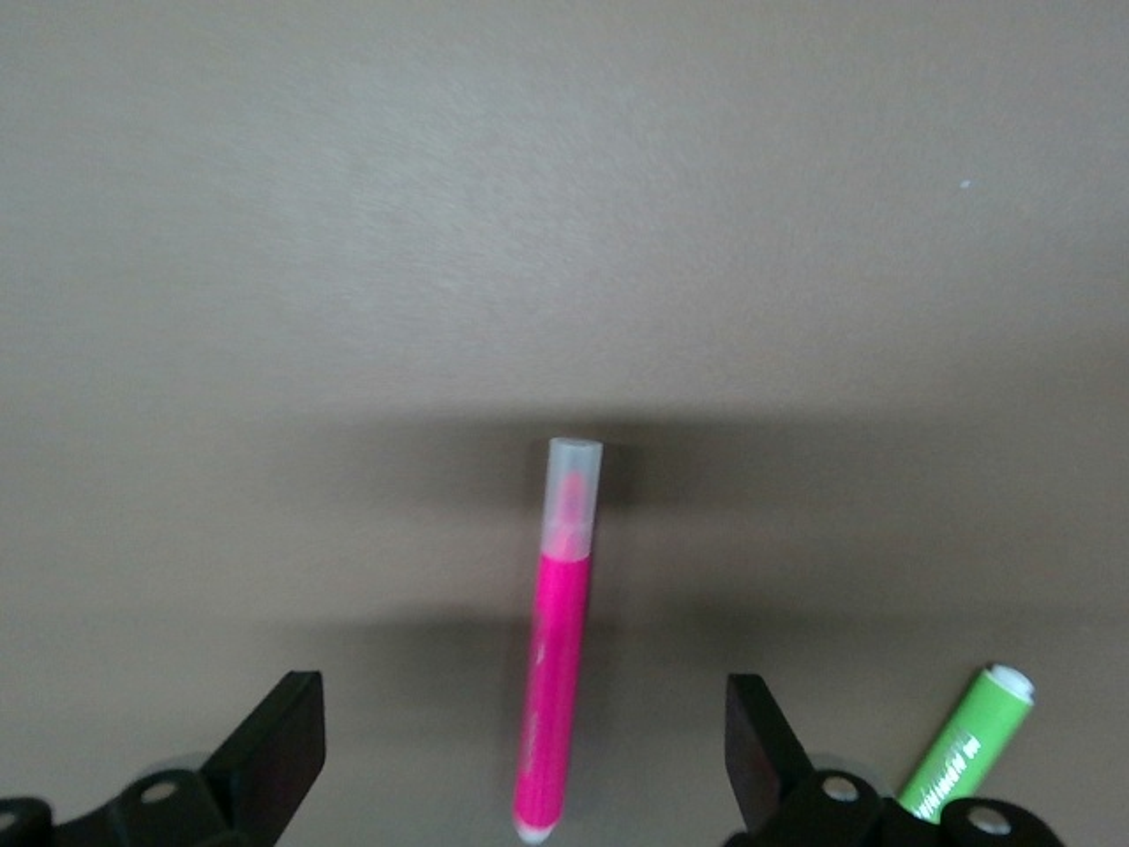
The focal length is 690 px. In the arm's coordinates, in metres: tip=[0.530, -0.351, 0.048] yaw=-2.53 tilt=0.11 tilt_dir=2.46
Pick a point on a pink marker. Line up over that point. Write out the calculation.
Pink marker: at (561, 659)
Going straight down, the gripper lands at: (532, 603)
Gap right in the picture ~ 0.009 m
Gap up in the picture ~ -0.017 m
Picture right, in the arm's axes = (cos(yaw), sin(yaw)) = (cos(-2.53), sin(-2.53)) = (-0.819, -0.574)
Picture up, in the arm's axes = (-sin(yaw), cos(yaw)) = (0.574, -0.819)
Move = gap right * picture right + gap up * picture up = 0.009 * (-0.819, -0.574) + (-0.017) * (0.574, -0.819) = (-0.017, 0.009) m
New position = tip + move = (0.530, -0.351) + (-0.017, 0.009) = (0.513, -0.342) m
Length of the move = sqrt((-0.017)**2 + 0.009**2) = 0.019 m
Lined up before the move (within 0.02 m)? 0.019 < 0.02, so yes
